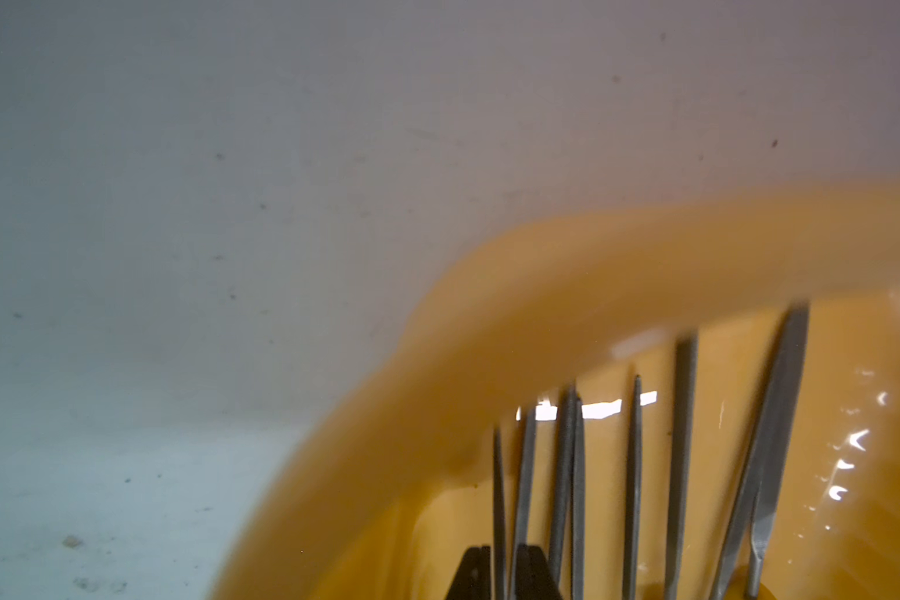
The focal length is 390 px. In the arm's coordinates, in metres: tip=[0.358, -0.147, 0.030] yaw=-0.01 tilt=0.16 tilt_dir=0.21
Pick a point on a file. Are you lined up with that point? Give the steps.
File: pixel (501, 484)
Going straight down, the gripper lands at: (497, 502)
Gap right in the picture ~ 0.001 m
Gap up in the picture ~ 0.005 m
Picture right, in the arm's axes = (cos(yaw), sin(yaw)) = (cos(-0.01), sin(-0.01)) = (1.000, -0.010)
Picture up, in the arm's axes = (-sin(yaw), cos(yaw)) = (0.010, 1.000)
Move = gap right * picture right + gap up * picture up = 0.001 * (1.000, -0.010) + 0.005 * (0.010, 1.000) = (0.001, 0.005) m
Goal = tip + move = (0.358, -0.147) + (0.001, 0.005) = (0.359, -0.142) m
Distance to move = sqrt(0.001**2 + 0.005**2) = 0.005 m
Lined up (within 0.02 m)? 0.005 < 0.02, so yes
